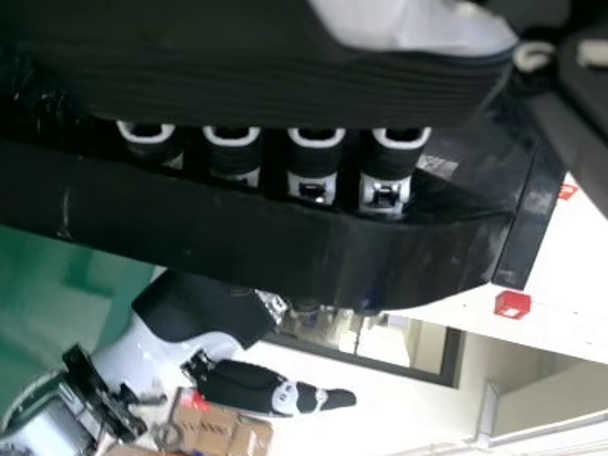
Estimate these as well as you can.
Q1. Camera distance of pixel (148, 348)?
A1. approximately 0.344m

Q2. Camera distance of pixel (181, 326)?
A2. approximately 0.341m

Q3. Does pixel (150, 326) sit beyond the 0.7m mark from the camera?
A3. no

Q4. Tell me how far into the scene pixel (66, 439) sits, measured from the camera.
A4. approximately 0.339m

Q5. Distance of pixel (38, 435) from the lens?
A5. approximately 0.334m

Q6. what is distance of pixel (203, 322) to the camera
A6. approximately 0.343m

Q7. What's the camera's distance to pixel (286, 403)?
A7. approximately 0.375m

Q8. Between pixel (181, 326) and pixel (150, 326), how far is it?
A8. approximately 0.019m

